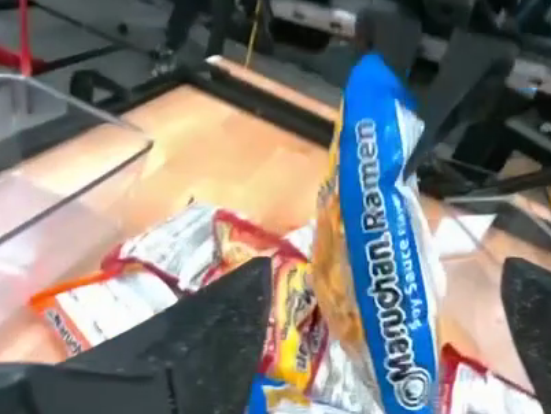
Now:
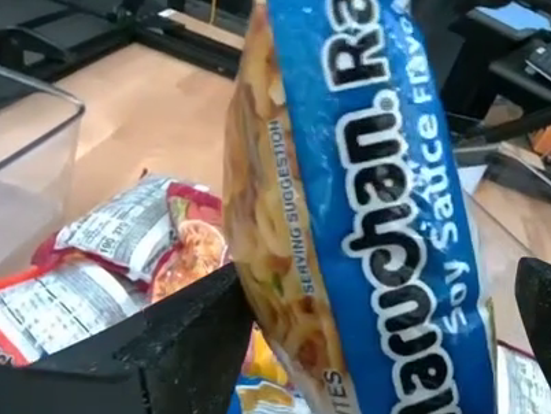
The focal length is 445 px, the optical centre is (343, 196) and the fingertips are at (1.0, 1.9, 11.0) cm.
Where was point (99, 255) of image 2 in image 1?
[155, 266]
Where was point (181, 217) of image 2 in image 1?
[225, 239]
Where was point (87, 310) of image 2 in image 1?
[143, 311]
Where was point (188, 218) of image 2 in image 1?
[231, 240]
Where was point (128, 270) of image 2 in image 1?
[178, 280]
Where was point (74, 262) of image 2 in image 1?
[134, 270]
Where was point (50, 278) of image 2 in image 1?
[114, 282]
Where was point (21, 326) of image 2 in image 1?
[90, 319]
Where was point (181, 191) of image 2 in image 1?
[225, 217]
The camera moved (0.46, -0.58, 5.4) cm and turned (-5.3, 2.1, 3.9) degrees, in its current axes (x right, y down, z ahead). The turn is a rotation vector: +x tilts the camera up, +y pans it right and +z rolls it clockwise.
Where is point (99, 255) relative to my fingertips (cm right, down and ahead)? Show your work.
Same point in image 1: (155, 266)
Lens distortion: small
Corrected for the turn = (155, 266) rotated by (5.3, -2.1, -3.9) degrees = (142, 238)
Shift in x = 142 − 99 = 43 px
Pixels from centre = 142 − 343 = -201 px
Depth = (focal length × move right − pixels from centre × move ahead) ÷ shift = (445 × 0.46 − (-201) × 5.4) ÷ 43 = (204.7 − (-1085.4)) ÷ 43 = 1290.1 ÷ 43 = 30.0 cm
Right of the camera ≈ -16.6 cm
Down from the camera ≈ 4.1 cm
From the fingertips = (right, down, depth) − fingertips = (-16.6, 4.1, 30.0) − (1.0, 1.9, 11.0) = (-17.6, 2.2, 19.0) cm
Between the fingers? no
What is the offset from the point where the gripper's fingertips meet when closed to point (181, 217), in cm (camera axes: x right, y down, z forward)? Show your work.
Same point in image 1: (225, 239)
Lens distortion: small
Corrected for the turn = (225, 239) rotated by (5.3, -2.1, -3.9) degrees = (210, 206)
Shift in x = 210 − 181 = 29 px
Pixels from centre = 210 − 343 = -133 px
Depth = (focal length × move right − pixels from centre × move ahead) ÷ shift = (445 × 0.46 − (-133) × 5.4) ÷ 29 = (204.7 − (-718.2)) ÷ 29 = 922.9 ÷ 29 = 31.8 cm
Right of the camera = (x − centre x) × depth ÷ focal length = (181 − 343) × 31.8 ÷ 445 = -11.6 cm
Down from the camera = (y − centre y) × depth ÷ focal length = (217 − 196) × 31.8 ÷ 445 = 1.5 cm
From the fingertips = (right, down, depth) − fingertips = (-11.6, 1.5, 31.8) − (1.0, 1.9, 11.0) = (-12.6, -0.4, 20.8) cm
Between the fingers? no
